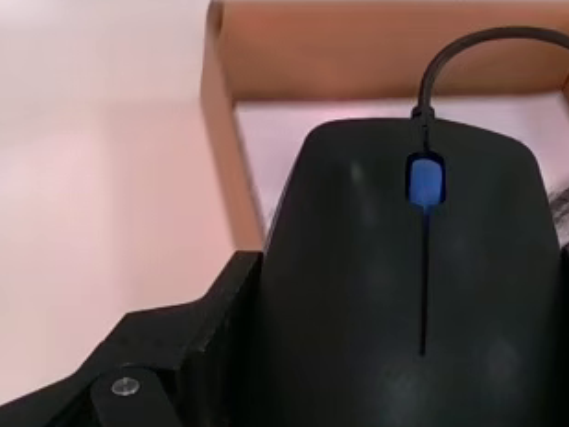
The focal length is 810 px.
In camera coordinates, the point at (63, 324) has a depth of 266 millimeters.
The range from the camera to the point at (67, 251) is 283 millimeters.
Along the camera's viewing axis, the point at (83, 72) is 336 millimeters out.
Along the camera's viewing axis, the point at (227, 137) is 283 millimeters out.
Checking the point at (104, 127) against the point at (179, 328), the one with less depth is the point at (179, 328).
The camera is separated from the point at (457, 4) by 303 millimeters.
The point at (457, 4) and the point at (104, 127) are 143 millimeters apart.
